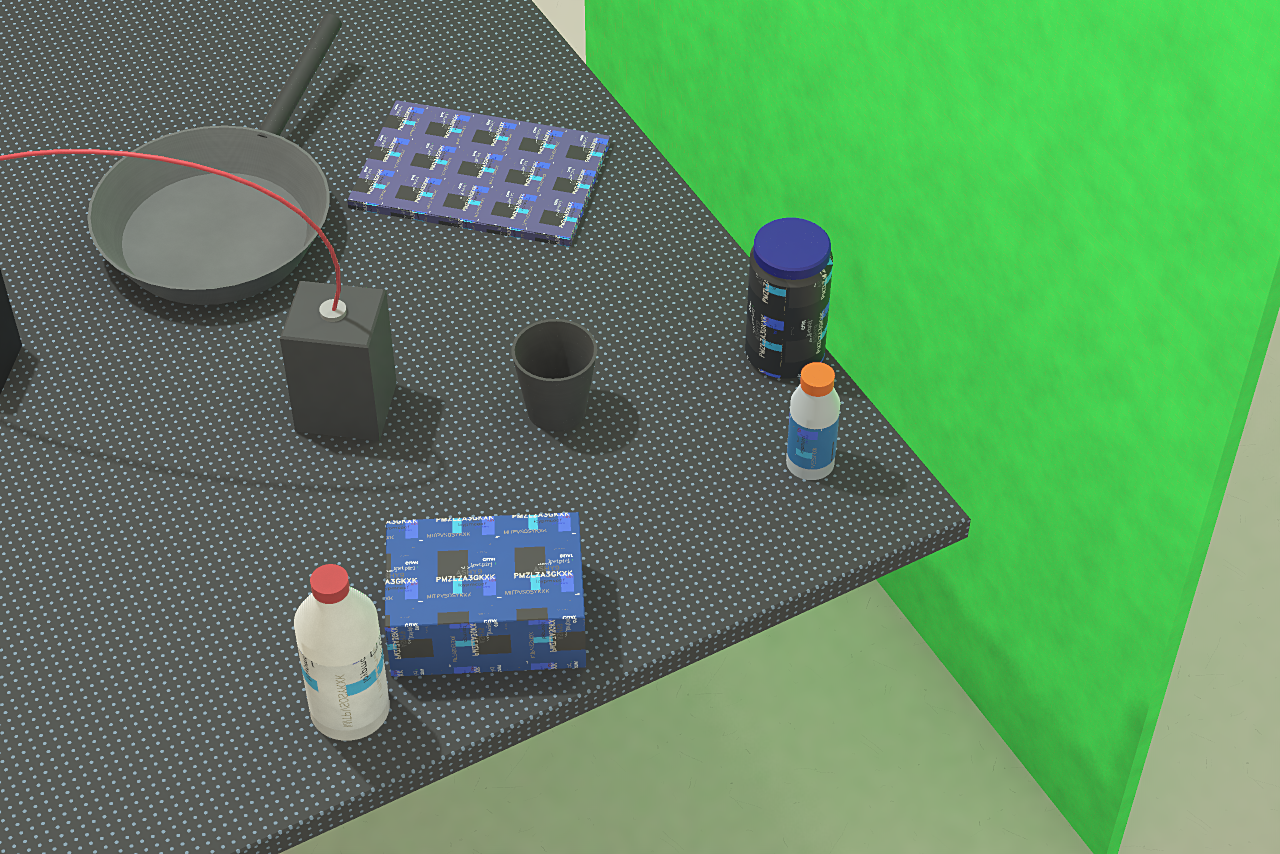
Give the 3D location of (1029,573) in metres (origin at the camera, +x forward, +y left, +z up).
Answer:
(2.696, -0.455, -0.171)

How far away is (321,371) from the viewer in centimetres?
209.5

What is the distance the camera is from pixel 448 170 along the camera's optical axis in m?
2.391

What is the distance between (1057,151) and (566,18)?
1734 millimetres

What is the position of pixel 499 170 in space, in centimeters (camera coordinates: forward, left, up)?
(239.1, 14.5, 26.5)

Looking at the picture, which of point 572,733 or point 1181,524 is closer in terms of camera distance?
point 1181,524

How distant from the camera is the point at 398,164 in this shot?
7.865 feet

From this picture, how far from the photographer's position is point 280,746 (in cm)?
193.2

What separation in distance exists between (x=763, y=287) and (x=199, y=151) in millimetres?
646

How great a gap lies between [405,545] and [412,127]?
61.7 cm

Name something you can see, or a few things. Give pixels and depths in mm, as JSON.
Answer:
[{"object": "cup", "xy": [555, 372], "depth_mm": 2186}, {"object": "bottle", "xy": [813, 423], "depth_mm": 2069}]

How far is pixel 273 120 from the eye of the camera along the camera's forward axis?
2.388 metres

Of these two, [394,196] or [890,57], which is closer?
[394,196]

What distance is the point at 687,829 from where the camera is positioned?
284.4cm

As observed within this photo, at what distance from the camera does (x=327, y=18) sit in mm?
2457

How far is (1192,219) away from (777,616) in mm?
539

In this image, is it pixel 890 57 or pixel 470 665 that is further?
pixel 890 57

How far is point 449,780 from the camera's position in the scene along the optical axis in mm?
2890
